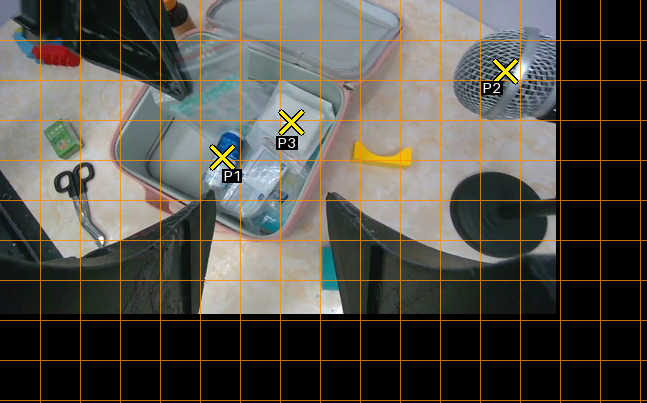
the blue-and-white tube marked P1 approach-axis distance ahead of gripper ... 17 cm.
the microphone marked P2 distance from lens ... 15 cm.
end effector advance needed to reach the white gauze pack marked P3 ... 21 cm.
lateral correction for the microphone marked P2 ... Right.
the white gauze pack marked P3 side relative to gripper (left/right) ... Right.
